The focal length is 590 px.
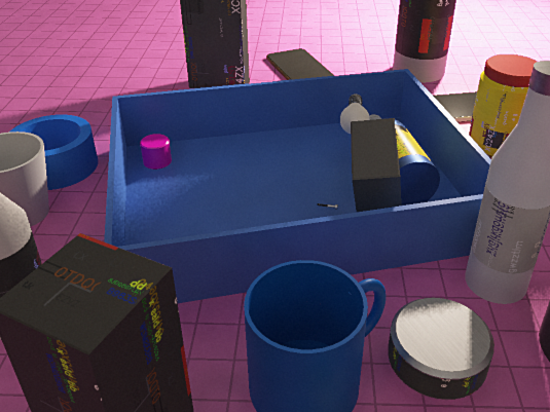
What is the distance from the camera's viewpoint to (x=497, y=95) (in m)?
0.707

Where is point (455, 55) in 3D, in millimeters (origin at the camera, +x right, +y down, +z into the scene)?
(324, -268, 1025)

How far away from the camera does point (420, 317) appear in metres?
0.504

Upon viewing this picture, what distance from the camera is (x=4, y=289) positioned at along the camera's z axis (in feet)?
1.656

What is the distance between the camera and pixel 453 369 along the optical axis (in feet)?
1.518

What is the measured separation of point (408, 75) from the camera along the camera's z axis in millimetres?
793

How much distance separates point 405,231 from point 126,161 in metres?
0.376

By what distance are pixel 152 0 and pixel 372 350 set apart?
1.009 metres

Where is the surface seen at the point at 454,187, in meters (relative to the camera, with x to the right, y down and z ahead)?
(0.218, -0.022, 0.705)

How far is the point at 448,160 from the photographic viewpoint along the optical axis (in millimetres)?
711

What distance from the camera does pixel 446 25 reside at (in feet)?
2.919

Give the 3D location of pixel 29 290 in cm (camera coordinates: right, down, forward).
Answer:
(-12.9, 4.4, 32.0)

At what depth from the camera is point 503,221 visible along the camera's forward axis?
0.508 m

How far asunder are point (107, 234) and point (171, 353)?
206 millimetres

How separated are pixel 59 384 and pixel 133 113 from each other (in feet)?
1.620

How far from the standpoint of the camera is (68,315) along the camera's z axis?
0.305 meters
